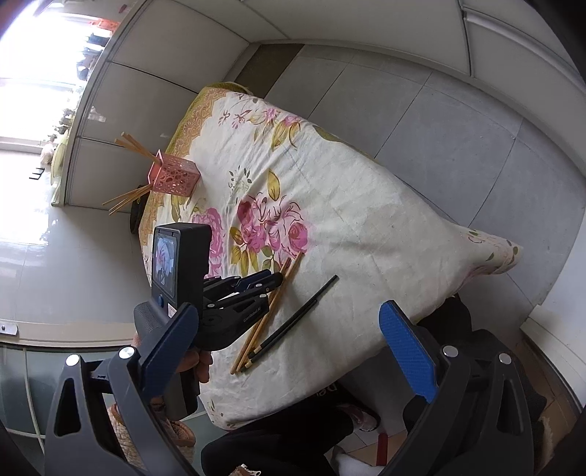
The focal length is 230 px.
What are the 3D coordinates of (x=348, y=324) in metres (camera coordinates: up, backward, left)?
(-0.091, -0.230, -0.065)

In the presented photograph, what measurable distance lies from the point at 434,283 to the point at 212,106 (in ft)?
1.955

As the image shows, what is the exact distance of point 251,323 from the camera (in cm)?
19.6

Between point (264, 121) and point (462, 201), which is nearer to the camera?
point (264, 121)

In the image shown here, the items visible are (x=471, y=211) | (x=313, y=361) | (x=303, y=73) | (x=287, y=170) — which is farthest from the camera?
(x=303, y=73)

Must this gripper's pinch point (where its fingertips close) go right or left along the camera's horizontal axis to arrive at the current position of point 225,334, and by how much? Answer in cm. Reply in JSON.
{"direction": "left", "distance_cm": 5.5}

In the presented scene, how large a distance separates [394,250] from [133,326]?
0.745m

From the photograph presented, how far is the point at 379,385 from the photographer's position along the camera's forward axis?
1.599ft

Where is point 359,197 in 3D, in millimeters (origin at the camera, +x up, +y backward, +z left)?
(49, -233, -76)

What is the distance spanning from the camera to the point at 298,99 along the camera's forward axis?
2.393 ft

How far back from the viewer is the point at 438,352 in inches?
2.59

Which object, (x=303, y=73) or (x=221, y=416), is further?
(x=303, y=73)

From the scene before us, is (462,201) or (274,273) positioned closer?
(274,273)

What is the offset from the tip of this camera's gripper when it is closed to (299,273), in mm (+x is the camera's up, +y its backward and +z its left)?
(-2, -150, -12)

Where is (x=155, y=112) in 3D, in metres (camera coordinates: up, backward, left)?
(0.670, -0.872, 0.693)

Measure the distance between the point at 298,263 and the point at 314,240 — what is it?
0.120 ft

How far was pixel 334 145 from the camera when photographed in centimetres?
26.0

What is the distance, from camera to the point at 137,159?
978 millimetres

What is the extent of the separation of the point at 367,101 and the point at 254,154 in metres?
0.453

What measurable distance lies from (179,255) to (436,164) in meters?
0.558

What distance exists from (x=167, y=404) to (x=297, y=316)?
7.52 inches

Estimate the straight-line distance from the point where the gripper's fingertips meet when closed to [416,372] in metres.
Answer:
0.080

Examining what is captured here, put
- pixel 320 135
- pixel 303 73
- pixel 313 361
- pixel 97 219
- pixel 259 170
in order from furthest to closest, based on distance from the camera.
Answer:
pixel 97 219 → pixel 303 73 → pixel 259 170 → pixel 320 135 → pixel 313 361

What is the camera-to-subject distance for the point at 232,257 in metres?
0.370

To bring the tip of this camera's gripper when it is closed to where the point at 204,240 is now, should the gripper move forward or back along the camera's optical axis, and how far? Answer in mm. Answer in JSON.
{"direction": "forward", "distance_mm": 45}

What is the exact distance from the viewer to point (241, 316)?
187 mm

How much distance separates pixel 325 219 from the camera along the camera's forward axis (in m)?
0.261
